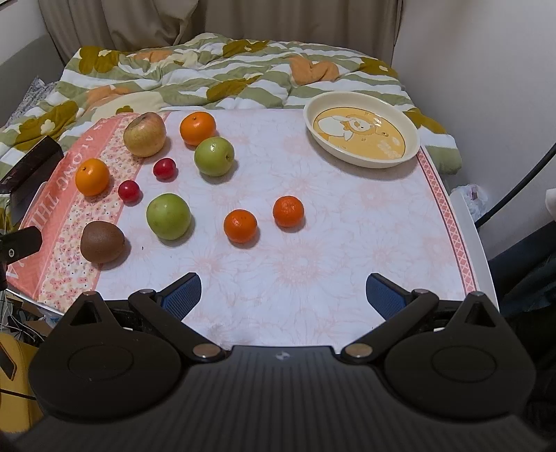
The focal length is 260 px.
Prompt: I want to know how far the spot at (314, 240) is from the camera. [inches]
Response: approx. 11.8 inches

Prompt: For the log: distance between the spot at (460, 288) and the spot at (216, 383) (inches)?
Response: approx. 12.5 inches

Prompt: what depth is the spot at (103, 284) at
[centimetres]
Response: approx. 24.9 centimetres

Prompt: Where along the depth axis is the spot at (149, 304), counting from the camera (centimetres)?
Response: approx. 7.8 centimetres

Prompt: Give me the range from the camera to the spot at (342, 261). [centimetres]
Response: approx. 28.3 centimetres

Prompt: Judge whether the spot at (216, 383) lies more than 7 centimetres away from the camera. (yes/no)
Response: no

